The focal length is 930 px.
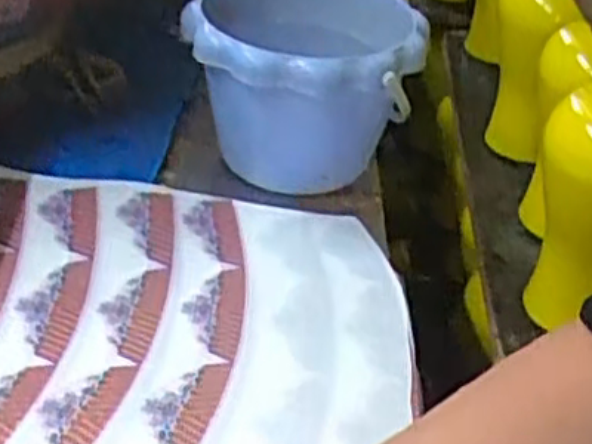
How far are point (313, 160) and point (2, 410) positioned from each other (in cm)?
27.1

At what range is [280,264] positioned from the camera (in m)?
0.571

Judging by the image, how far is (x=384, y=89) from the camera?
57.8 centimetres

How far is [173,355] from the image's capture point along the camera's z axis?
1.614ft

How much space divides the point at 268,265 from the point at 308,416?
5.00 inches

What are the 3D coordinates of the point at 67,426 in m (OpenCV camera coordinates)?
(-0.109, 0.097, 0.444)

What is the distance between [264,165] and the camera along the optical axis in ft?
2.086

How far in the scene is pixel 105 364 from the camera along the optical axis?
48.3cm

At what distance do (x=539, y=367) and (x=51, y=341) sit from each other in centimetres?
26.2

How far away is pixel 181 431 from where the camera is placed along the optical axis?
44.8 cm

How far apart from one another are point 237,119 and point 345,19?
0.120m

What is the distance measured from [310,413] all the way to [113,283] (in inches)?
5.73

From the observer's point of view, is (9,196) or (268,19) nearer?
(9,196)

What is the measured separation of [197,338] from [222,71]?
168mm

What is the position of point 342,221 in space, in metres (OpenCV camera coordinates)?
(0.031, 0.000, 0.617)

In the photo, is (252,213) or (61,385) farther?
(252,213)

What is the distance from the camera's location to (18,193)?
1.872ft

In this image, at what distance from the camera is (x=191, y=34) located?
0.589 m

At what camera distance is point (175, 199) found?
597mm

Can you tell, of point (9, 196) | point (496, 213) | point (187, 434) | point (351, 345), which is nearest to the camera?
point (187, 434)

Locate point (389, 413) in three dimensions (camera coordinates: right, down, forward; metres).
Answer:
(0.048, 0.098, 0.473)

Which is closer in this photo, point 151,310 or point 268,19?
point 151,310

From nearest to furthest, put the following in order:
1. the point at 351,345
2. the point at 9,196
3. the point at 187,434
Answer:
the point at 187,434 < the point at 351,345 < the point at 9,196
